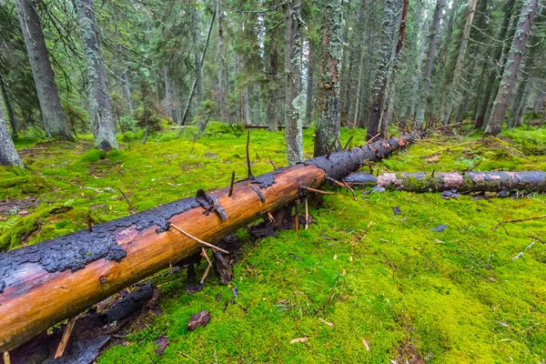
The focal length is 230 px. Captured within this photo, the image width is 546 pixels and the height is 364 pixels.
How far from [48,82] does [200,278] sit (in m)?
10.1

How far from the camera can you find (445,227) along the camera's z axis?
3102 mm

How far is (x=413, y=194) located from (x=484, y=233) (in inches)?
51.3

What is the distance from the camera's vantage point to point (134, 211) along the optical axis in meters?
3.44

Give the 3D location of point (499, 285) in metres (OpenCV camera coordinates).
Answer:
(2.09, 0.96, 2.16)

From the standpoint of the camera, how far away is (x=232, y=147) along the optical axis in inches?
343

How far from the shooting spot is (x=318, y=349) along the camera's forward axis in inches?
61.9

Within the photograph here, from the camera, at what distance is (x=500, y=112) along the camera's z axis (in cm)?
850

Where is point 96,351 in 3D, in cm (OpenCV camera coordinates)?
(-114, 110, 151)

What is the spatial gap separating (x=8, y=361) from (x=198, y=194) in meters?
1.41

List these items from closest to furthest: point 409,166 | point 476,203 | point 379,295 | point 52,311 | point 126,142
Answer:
point 52,311
point 379,295
point 476,203
point 409,166
point 126,142

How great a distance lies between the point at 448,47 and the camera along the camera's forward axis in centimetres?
1725

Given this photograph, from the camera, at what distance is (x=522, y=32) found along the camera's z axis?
798 cm

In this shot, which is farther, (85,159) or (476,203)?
(85,159)

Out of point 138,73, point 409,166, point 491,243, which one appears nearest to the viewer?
point 491,243

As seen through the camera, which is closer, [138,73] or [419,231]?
[419,231]

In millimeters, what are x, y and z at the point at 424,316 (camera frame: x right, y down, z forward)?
(1206, 1069, 1858)

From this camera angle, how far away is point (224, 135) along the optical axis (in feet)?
36.8

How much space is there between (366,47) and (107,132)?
53.9 ft

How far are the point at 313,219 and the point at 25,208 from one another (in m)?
4.35

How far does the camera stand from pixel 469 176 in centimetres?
408

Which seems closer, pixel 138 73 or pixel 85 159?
pixel 85 159

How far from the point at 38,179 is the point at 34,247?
423cm
